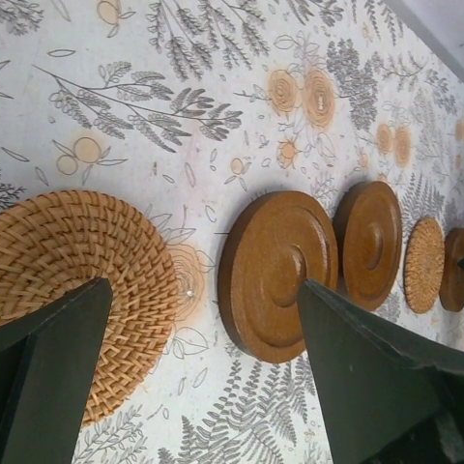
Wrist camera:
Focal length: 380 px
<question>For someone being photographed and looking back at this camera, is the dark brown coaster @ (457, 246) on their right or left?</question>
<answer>left</answer>
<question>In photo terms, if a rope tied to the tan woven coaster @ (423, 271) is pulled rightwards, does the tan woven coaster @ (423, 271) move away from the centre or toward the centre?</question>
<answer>away from the centre</answer>
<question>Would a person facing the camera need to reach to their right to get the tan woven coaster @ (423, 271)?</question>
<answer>no</answer>
